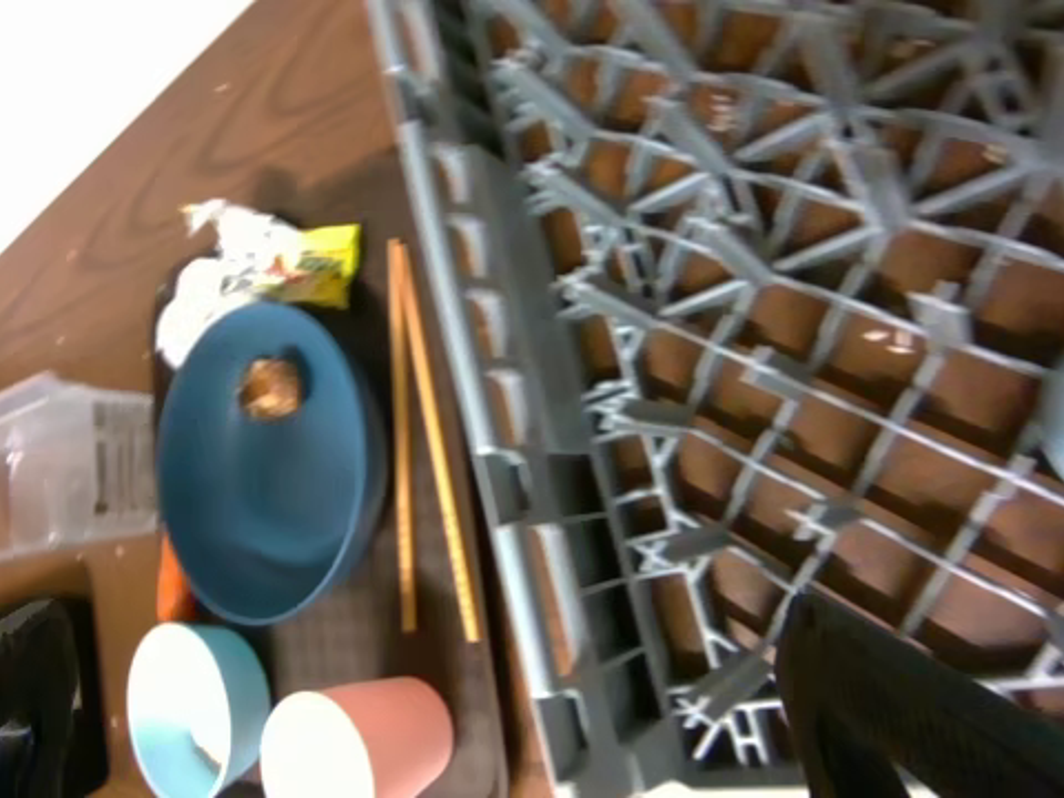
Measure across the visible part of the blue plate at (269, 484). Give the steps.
True size ≈ 19.5 cm
Opposite edges: (221, 320), (314, 599)
Size in pixels = √((314 - 221)² + (599 - 320)²) = 294 px
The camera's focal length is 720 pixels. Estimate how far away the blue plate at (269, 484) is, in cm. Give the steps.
Distance from the camera = focal length · true size / size in pixels = 720 · 19.5 / 294 = 47.8 cm
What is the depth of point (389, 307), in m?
0.455
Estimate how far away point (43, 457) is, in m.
0.723
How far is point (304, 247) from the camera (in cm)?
49.8
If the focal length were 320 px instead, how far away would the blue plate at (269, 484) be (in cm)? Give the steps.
Distance from the camera = focal length · true size / size in pixels = 320 · 19.5 / 294 = 21.2 cm
